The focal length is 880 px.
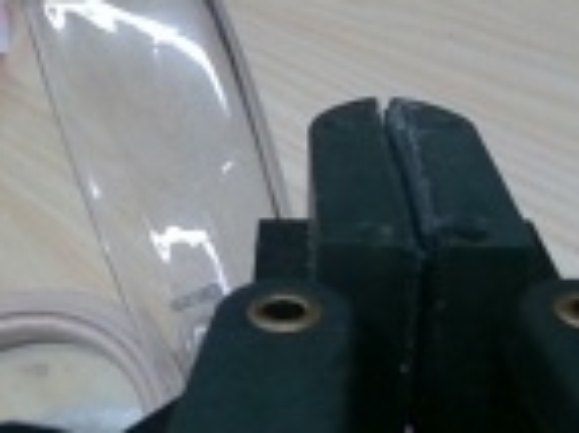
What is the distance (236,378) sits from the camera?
66 mm

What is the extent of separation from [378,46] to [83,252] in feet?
0.479

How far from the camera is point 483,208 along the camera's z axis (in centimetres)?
8.5

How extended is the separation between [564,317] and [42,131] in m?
0.321

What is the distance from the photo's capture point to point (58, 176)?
346mm

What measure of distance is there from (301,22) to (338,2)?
0.78 inches

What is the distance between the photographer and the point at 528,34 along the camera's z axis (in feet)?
1.161

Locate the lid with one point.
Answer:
[147, 95]

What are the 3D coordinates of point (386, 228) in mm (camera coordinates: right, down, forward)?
(9, 1, 83)

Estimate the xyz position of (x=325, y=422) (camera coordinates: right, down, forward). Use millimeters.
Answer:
(3, 14, 62)

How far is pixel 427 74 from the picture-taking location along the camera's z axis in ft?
1.143

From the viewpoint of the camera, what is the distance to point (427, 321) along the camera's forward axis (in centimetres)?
8.2

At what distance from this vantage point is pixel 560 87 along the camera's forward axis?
332 mm

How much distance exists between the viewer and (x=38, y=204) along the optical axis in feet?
1.109
